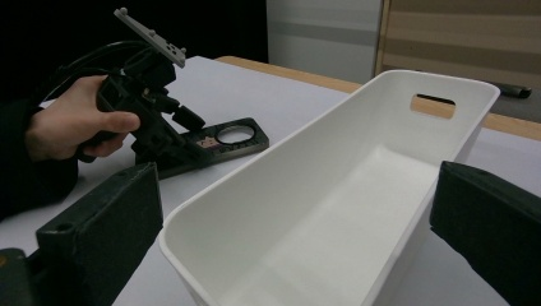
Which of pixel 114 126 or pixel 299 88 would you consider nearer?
pixel 114 126

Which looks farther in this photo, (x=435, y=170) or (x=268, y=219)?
(x=435, y=170)

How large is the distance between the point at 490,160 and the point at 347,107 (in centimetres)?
19.0

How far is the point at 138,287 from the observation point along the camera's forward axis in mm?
208

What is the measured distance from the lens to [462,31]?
1178 millimetres

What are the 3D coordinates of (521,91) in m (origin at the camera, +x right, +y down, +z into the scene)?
(1.565, -0.383, 1.715)

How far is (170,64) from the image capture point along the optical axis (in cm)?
27.9

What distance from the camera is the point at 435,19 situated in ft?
4.019

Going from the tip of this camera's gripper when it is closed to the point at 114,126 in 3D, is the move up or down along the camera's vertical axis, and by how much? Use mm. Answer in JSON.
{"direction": "up", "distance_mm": 31}

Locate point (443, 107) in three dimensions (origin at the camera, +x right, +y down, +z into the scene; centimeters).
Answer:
(28.0, -7.3, 44.4)

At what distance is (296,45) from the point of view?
5.767 feet

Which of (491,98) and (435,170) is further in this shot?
(435,170)

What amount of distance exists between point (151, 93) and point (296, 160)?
0.192 m

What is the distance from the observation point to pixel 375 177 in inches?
11.31

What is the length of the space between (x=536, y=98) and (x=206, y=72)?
198.0 cm

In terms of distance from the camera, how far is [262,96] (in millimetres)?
498

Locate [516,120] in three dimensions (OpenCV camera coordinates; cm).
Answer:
(34.1, -4.5, 38.1)

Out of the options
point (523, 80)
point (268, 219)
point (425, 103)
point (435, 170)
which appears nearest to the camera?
point (268, 219)

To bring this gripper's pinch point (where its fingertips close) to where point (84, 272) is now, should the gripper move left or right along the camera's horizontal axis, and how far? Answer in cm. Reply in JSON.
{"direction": "left", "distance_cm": 4.8}

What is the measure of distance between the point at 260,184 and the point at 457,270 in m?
0.156

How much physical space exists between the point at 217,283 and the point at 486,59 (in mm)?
1450

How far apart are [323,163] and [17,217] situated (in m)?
0.313

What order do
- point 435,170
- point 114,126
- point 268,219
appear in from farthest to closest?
point 435,170 > point 114,126 > point 268,219

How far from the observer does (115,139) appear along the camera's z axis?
0.304 meters

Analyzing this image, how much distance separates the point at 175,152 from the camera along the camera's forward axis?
0.962 feet

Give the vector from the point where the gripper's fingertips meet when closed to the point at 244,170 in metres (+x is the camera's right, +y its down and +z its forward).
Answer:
(-0.024, 0.004, 0.056)

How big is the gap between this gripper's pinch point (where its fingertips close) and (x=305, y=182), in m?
0.120
